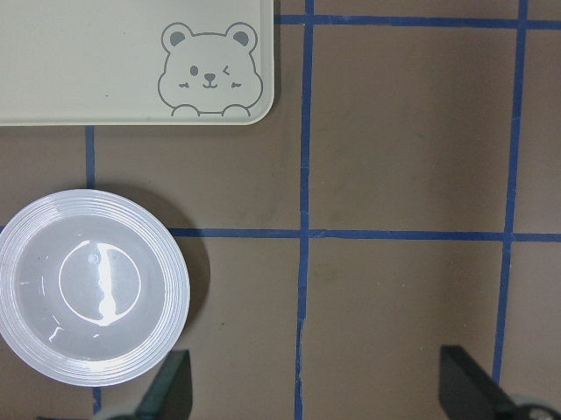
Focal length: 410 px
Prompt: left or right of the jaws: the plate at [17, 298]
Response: left

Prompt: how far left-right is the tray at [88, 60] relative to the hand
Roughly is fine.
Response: left: 23 cm

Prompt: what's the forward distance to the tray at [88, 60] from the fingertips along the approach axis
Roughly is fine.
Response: 31 cm

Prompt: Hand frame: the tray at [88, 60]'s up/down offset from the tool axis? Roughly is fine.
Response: up: 19 cm

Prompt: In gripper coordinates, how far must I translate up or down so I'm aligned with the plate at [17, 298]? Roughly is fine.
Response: down: 7 cm

